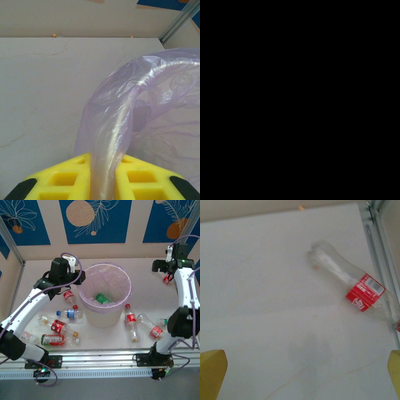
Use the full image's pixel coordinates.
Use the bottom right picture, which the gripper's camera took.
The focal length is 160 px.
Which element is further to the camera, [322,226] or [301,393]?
[322,226]

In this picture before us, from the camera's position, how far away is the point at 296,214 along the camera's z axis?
0.40 meters

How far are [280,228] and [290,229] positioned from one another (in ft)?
0.08

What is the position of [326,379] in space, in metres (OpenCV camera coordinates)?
(0.051, 0.150, 0.306)

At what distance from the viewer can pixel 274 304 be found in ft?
1.14

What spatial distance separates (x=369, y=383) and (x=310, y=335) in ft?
0.46

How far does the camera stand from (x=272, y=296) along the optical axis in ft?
1.15

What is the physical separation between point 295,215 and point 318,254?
137 millimetres

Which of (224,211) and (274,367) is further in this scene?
(224,211)

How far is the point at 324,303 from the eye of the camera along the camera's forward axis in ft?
1.12

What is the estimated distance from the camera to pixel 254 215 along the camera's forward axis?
1.320 ft

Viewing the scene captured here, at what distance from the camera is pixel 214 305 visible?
13.93 inches

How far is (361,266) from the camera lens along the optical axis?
1.166ft

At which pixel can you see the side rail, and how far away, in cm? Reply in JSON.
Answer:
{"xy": [379, 249], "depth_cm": 38.1}

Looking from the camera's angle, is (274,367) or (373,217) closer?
(274,367)

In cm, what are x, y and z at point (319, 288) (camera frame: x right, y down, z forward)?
(4.2, -2.4, 34.9)

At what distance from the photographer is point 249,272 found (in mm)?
367

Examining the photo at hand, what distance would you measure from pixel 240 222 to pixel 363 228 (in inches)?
11.53
